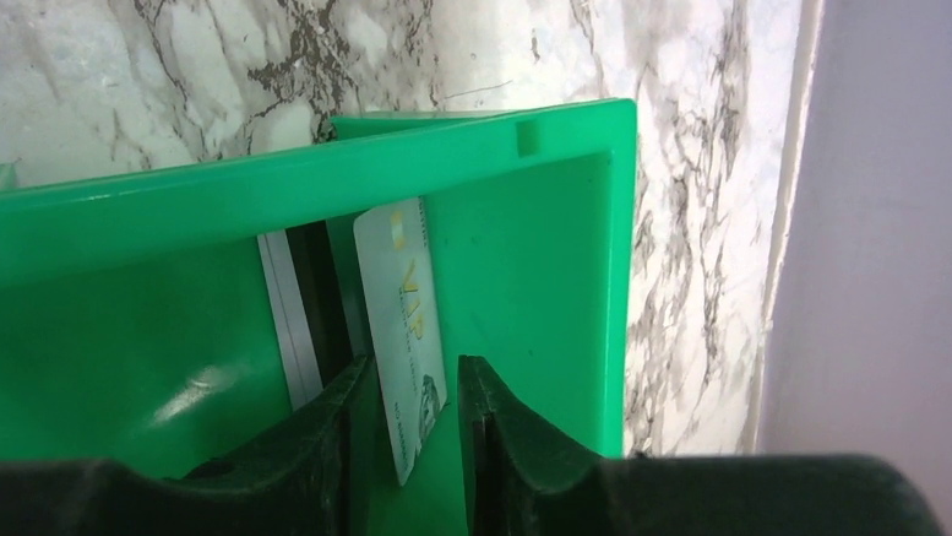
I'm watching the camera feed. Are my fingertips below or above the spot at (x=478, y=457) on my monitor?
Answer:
above
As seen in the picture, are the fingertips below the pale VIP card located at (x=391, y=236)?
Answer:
yes
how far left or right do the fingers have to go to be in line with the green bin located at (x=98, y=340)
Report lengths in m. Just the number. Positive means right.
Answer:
-0.08
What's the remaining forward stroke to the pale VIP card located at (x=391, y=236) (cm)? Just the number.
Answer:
4
